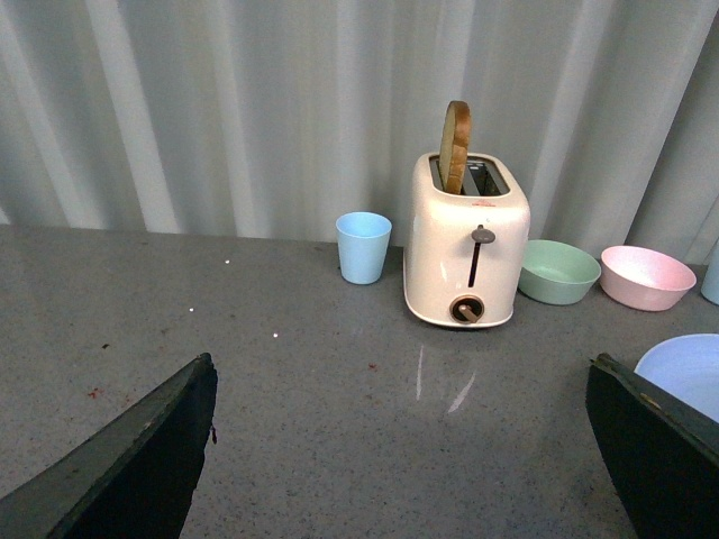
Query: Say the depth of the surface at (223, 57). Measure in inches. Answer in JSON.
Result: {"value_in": 23.3}
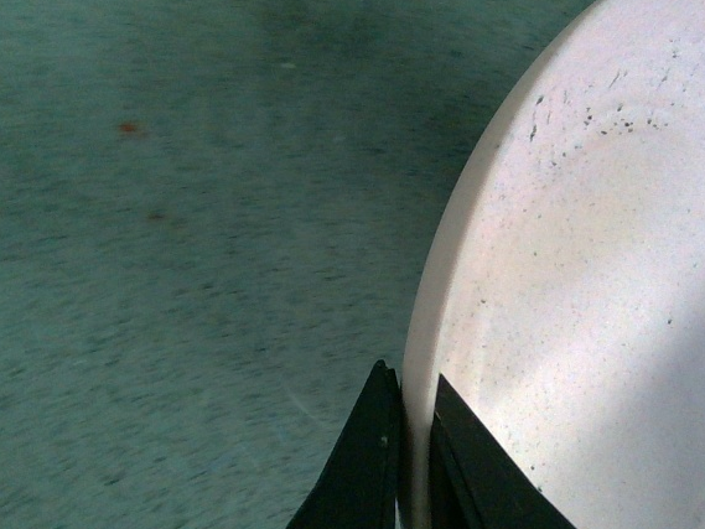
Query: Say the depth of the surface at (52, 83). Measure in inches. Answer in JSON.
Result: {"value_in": 9.0}
